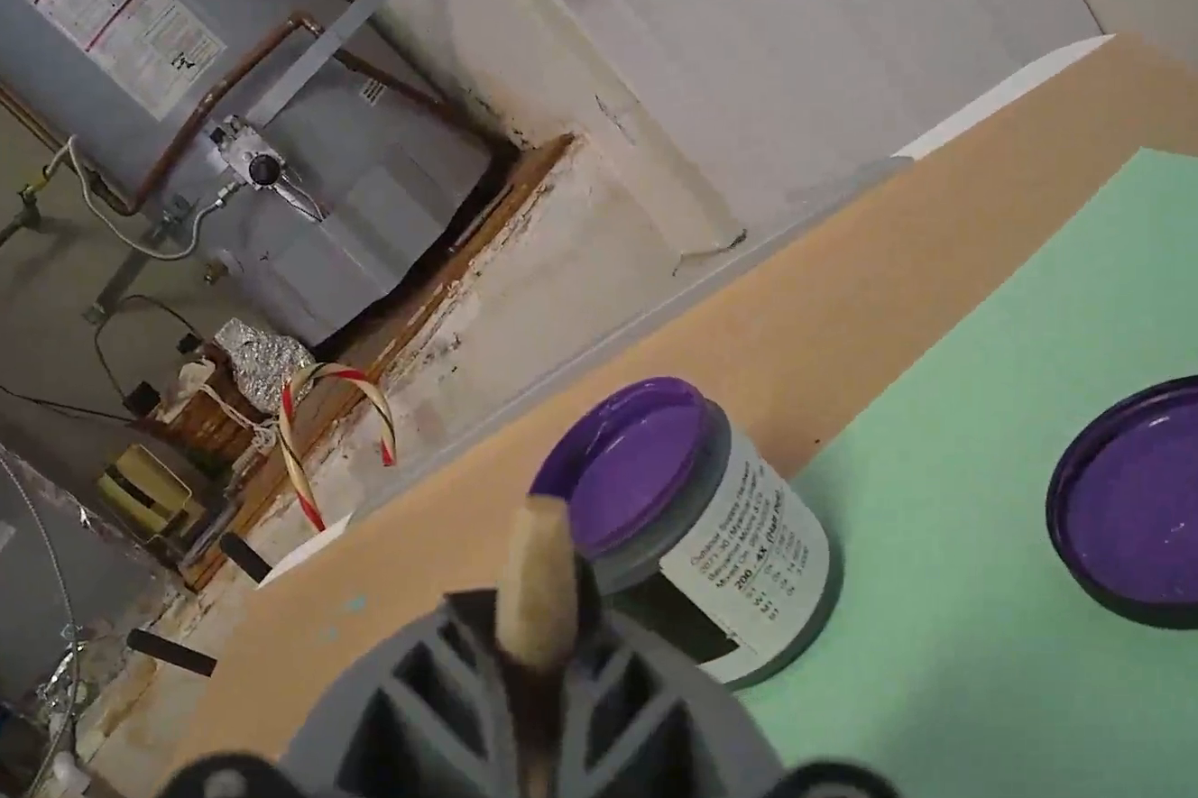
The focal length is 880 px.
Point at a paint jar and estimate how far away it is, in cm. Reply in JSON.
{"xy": [700, 543], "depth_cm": 24.1}
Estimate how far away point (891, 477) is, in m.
0.290
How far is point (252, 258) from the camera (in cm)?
172.4
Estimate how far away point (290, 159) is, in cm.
160.2
